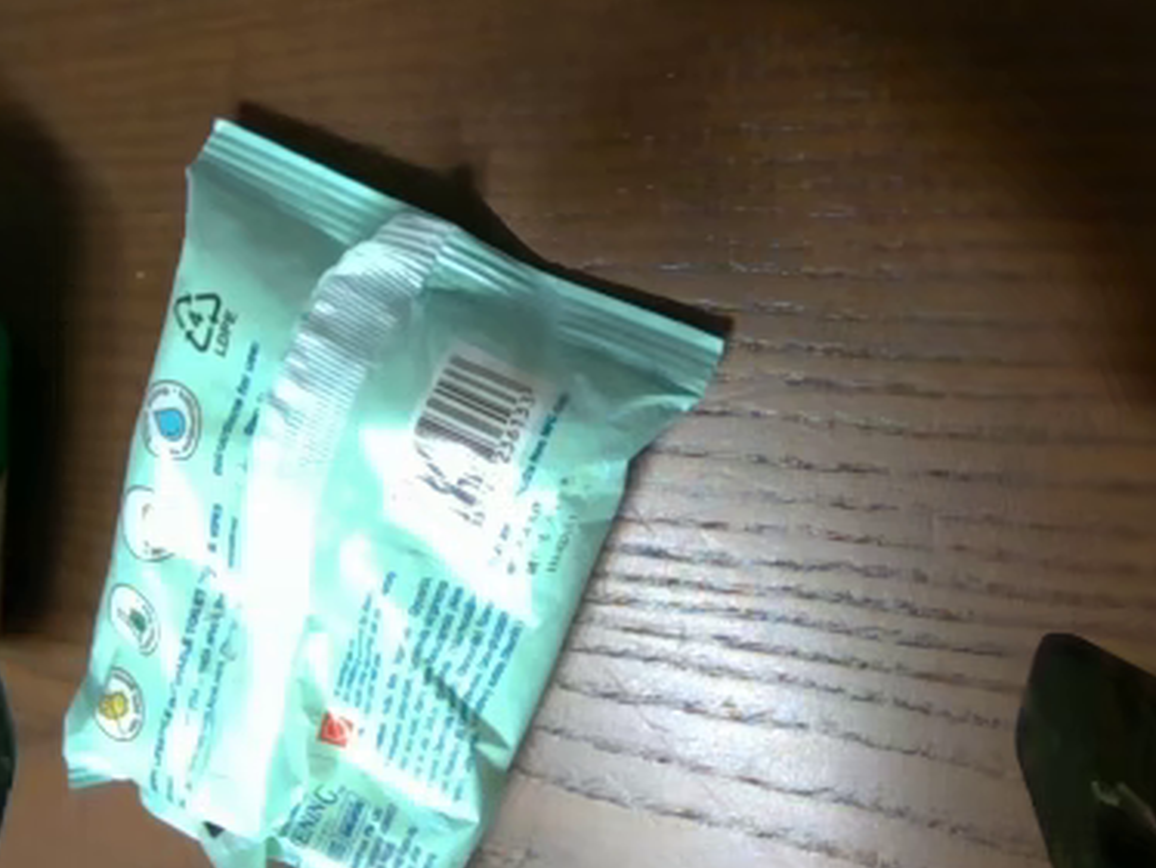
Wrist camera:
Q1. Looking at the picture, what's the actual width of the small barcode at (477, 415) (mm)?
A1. 14 millimeters

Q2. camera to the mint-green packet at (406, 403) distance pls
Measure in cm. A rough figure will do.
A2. 14 centimeters

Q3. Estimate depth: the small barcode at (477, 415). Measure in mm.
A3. 140 millimeters

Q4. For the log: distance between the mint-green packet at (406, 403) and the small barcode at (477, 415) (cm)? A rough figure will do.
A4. 1 centimeter

